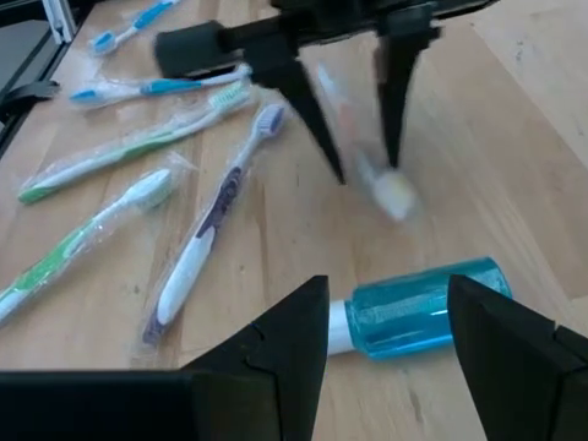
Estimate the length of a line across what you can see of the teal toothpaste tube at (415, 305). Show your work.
True size ≈ 3.3 cm
Endpoints: (409, 275), (425, 349)
Size in pixels = √((425 - 409)² + (349 - 275)²) = 76 px
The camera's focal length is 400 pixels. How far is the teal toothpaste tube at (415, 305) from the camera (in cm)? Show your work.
Depth = focal length × true size / size in pixels = 400 × 3.3 / 76 = 17.4 cm
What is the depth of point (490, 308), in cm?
8.3
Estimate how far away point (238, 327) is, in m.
0.198
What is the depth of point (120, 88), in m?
0.363
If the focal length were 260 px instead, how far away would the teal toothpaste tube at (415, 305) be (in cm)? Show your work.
Depth = focal length × true size / size in pixels = 260 × 3.3 / 76 = 11.3 cm
